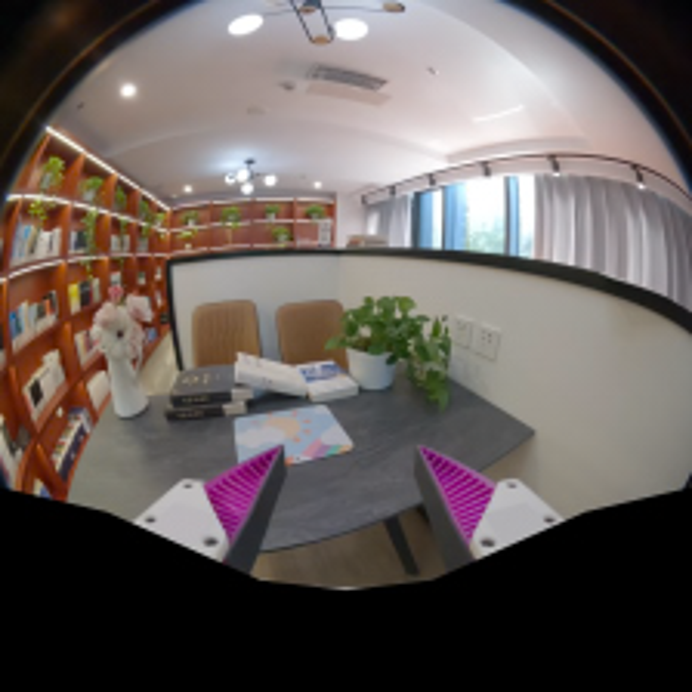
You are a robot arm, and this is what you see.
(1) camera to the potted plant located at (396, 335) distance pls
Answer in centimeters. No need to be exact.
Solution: 68 centimeters.
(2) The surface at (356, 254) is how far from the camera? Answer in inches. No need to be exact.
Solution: 60 inches.
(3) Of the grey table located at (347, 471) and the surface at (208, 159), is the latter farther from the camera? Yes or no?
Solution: Yes.
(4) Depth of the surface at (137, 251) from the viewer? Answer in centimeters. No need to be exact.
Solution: 245 centimeters.
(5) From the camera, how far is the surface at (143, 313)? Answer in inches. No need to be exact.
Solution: 21 inches.
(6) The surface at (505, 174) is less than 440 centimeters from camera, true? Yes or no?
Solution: Yes.
